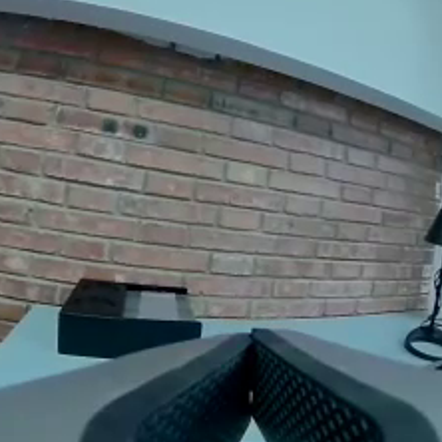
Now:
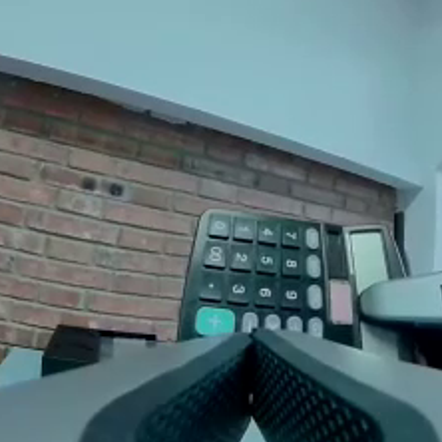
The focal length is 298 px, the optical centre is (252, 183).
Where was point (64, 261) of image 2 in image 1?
[86, 211]
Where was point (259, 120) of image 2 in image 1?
[297, 50]
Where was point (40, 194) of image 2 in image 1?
[58, 139]
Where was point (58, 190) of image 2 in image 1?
[77, 134]
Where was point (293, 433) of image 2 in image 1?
on the gripper
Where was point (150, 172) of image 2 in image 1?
[176, 111]
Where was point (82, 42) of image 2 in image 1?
out of view
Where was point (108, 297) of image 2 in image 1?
[134, 248]
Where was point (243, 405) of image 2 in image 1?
on the gripper
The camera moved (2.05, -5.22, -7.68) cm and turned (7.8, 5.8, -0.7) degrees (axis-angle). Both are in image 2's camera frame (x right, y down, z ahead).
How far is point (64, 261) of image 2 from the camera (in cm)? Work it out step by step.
Same point in image 1: (86, 211)
Lens distortion: too large to triangulate
Estimated depth ≈ 65.2 cm
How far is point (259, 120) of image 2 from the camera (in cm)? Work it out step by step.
Same point in image 1: (297, 50)
Lens distortion: too large to triangulate
Estimated depth ≈ 80.5 cm
